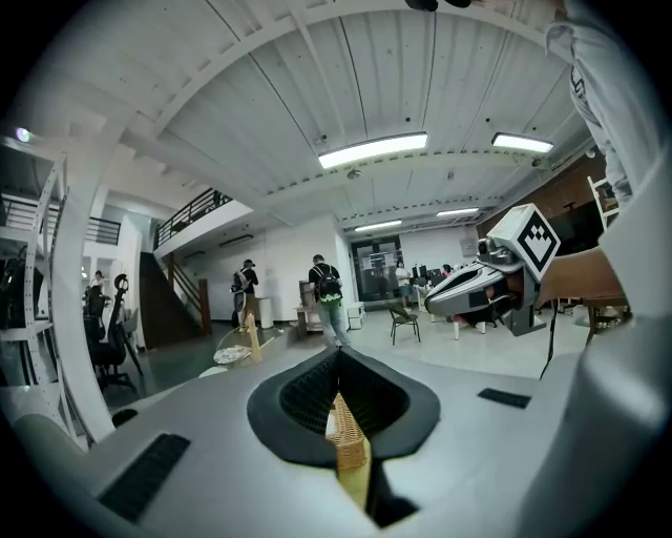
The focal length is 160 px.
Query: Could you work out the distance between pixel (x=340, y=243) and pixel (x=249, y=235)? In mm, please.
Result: 2278 mm
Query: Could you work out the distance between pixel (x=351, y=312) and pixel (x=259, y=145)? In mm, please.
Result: 3594 mm
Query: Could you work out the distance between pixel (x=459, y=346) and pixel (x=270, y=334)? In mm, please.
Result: 3285 mm
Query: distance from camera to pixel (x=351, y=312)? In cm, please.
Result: 370.3 cm
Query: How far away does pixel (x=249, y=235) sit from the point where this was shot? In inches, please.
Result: 137.2 in
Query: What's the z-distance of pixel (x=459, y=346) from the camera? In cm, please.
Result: 179.7 cm
